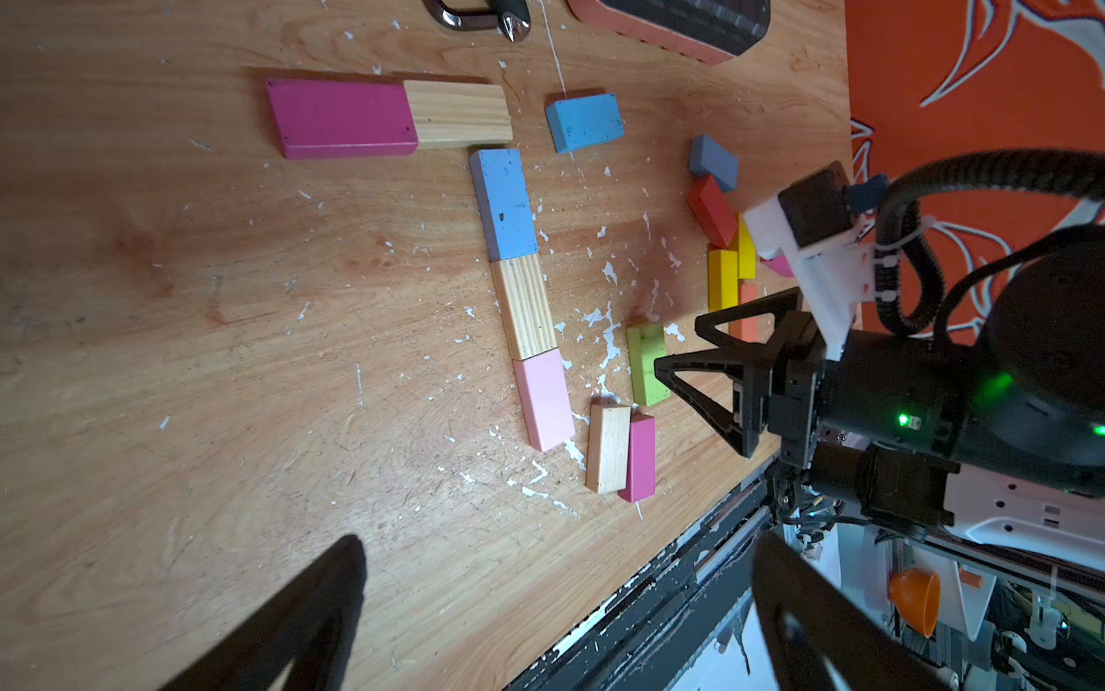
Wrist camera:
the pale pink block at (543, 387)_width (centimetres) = 3.2
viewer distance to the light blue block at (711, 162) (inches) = 13.9
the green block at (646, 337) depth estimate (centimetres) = 31.1
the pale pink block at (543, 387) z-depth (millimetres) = 254
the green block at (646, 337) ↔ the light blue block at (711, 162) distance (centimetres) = 17.0
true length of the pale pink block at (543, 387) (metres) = 0.059
